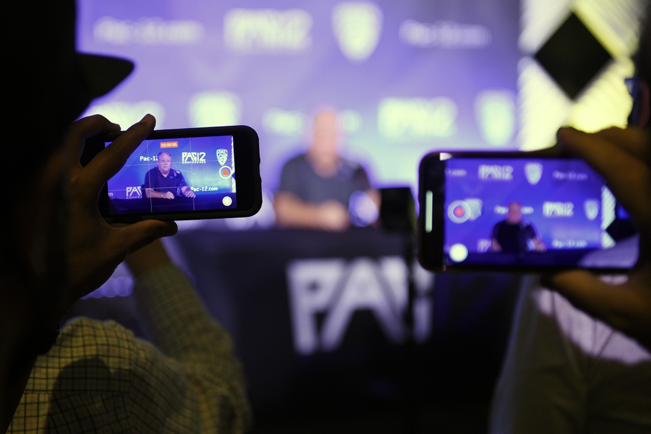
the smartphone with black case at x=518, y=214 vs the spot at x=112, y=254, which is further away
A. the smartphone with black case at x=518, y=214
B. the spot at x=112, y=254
A
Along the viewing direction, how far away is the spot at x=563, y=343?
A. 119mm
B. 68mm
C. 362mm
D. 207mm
C
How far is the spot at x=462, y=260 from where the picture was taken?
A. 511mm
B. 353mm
B
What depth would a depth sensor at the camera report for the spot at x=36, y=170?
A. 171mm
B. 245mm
B
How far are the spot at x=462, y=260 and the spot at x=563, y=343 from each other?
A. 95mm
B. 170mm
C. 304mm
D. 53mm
A
